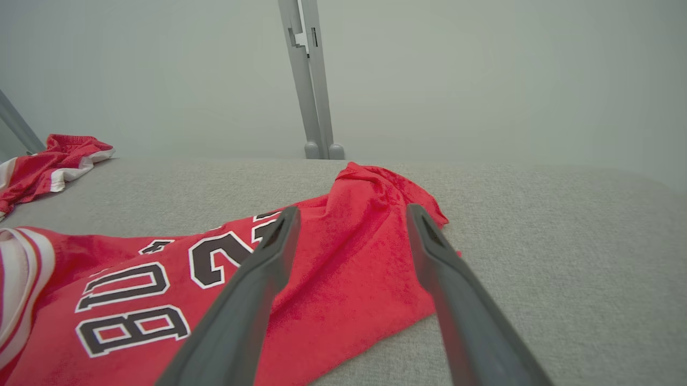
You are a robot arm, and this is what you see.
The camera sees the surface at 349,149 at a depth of 68.9 cm.
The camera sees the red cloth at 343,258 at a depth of 21.6 cm.
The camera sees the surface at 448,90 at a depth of 55.8 cm.
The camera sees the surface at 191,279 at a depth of 20.0 cm.
